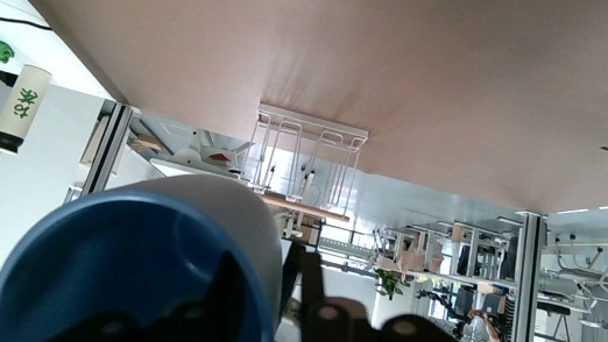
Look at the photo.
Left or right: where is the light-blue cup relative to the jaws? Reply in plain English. Pretty sure it's left.
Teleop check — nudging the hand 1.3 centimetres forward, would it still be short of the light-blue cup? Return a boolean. true
